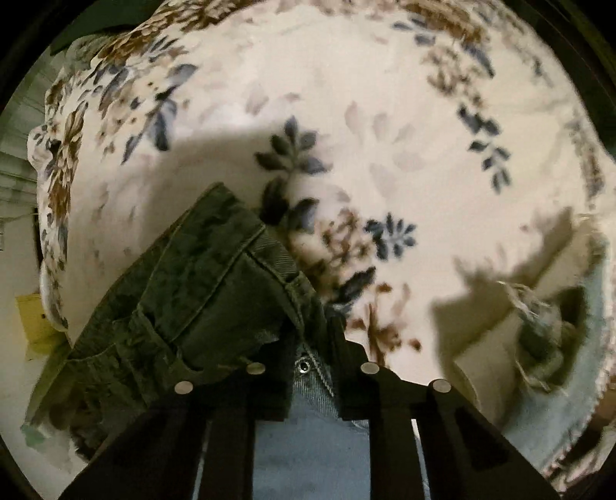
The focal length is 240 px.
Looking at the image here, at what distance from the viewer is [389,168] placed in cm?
16.2

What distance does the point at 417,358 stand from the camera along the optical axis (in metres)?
0.167

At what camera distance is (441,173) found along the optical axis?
165mm

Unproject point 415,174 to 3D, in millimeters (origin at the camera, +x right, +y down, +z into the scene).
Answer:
(83, -71, 164)

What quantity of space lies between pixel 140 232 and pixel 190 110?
10.7 centimetres

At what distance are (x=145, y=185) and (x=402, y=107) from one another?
0.221 m

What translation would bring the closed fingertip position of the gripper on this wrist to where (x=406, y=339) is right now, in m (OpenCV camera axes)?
(0.075, 0.025, 0.036)

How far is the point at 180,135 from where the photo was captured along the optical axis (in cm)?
14.5

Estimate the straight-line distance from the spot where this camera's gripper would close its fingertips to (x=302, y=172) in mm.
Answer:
102

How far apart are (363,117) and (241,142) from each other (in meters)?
0.097

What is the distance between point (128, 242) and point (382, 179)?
0.202m

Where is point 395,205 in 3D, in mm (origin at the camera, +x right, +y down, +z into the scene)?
(63, -43, 164)

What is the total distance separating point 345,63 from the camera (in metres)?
0.153

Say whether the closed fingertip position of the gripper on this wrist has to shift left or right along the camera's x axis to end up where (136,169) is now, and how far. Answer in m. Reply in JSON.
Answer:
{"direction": "left", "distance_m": 0.141}

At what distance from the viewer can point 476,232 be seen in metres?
0.170

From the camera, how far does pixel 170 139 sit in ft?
0.473

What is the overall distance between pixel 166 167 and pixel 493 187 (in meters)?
0.292

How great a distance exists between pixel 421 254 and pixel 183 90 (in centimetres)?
24.5

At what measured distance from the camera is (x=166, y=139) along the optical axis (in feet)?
0.472

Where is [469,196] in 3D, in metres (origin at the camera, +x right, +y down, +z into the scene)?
(0.141, -0.060, 0.168)

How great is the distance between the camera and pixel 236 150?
0.492 ft
